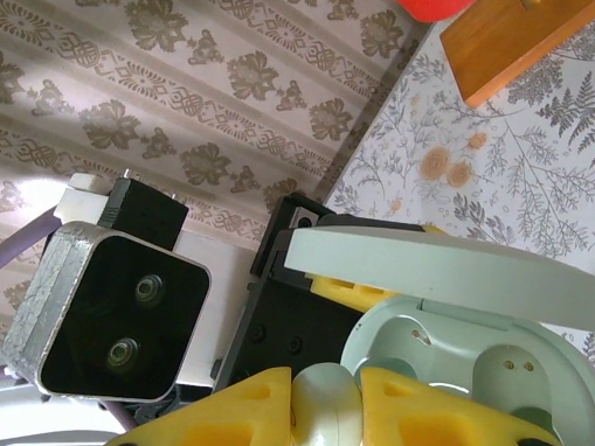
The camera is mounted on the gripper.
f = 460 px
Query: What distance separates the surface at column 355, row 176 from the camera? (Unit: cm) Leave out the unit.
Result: 62
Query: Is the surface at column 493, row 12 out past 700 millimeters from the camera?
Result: no
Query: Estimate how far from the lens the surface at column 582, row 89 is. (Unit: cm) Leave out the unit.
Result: 38
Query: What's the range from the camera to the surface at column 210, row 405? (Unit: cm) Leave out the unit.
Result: 8
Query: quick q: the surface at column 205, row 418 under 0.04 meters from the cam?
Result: no
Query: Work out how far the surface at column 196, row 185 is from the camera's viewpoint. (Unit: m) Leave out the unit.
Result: 0.67
